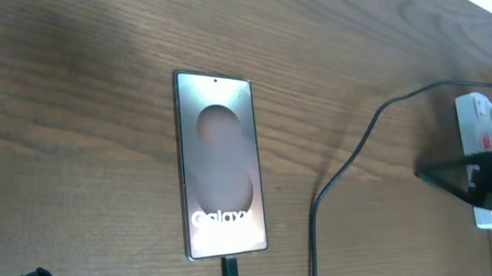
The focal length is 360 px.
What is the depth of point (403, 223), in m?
0.44
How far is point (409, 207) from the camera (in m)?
0.45
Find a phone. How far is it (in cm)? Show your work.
Location: (217, 136)
Opposite edges: (210, 76), (227, 254)
Apparent span = √((227 − 210)² + (254 − 76)²) = 179 px
Physical span ≈ 16.1 cm
Depth = focal length × physical span / apparent span = 360 × 16.1 / 179 = 32.4 cm
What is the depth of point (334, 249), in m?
0.38
